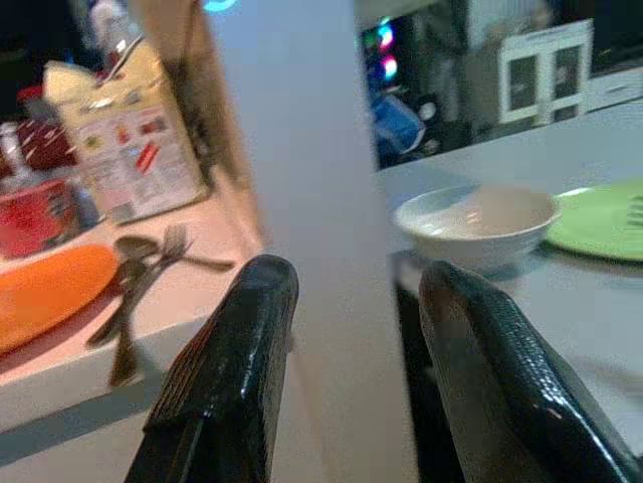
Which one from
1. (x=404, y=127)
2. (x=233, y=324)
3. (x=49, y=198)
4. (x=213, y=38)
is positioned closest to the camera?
(x=233, y=324)

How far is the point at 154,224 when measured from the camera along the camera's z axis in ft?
1.773

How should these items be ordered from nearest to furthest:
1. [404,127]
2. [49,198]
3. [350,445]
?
[350,445]
[49,198]
[404,127]

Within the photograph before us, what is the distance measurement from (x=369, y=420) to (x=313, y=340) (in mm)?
116

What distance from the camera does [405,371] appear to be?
0.376 meters

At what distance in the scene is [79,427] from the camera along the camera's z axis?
299 millimetres

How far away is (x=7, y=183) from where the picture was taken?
1.942ft

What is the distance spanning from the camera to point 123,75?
559mm

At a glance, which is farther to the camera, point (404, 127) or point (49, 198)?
point (404, 127)

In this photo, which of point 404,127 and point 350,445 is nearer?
point 350,445

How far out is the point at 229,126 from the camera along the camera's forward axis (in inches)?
11.02

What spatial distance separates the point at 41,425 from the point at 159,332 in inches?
4.27

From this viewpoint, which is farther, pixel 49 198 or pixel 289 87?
pixel 49 198

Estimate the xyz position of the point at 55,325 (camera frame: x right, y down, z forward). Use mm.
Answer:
(-210, 64, 312)

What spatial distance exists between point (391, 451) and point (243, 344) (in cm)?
40.3

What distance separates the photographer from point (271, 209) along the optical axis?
275 mm

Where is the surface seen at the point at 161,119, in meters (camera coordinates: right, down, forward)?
(-0.224, -0.165, 0.547)

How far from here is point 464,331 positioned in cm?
7.3

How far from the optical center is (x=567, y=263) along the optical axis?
41.1 cm

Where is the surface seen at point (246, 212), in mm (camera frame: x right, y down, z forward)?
(-68, -24, 344)

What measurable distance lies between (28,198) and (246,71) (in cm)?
42.4

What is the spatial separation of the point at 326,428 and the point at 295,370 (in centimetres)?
7.3

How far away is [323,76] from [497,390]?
233 mm
